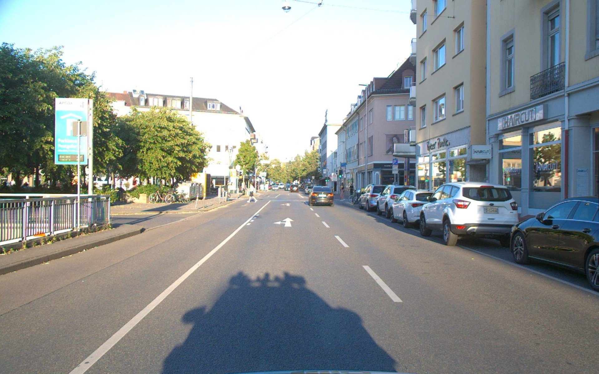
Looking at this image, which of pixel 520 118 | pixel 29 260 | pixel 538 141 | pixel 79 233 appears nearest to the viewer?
pixel 29 260

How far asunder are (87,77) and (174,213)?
360 inches

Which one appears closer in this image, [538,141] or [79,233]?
[79,233]

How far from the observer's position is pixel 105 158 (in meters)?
30.0

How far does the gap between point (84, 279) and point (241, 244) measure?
4947mm

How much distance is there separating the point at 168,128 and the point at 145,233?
23013mm

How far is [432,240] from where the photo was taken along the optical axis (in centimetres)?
1493

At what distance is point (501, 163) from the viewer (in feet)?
75.5

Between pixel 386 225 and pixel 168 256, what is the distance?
36.0ft

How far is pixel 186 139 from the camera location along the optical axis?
140ft

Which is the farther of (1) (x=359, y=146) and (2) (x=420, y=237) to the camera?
(1) (x=359, y=146)

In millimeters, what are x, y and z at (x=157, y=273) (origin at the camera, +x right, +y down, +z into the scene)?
(-2565, 1488, 8793)

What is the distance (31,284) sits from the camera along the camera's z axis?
26.2ft

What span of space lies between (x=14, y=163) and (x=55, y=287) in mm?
19262

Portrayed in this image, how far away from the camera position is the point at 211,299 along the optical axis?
6.78 meters

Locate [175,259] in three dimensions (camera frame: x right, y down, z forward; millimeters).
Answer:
(-2684, 1496, 10472)

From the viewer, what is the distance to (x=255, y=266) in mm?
9396

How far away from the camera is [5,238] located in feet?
35.1

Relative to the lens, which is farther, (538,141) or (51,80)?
(51,80)

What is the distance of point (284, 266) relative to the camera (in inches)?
374

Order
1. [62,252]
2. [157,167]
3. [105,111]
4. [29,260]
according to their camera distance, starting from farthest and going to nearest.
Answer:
[157,167] → [105,111] → [62,252] → [29,260]

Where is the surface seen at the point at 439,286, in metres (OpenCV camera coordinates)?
(2.09, 1.52, 7.81)

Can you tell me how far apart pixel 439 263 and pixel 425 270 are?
2.88 ft
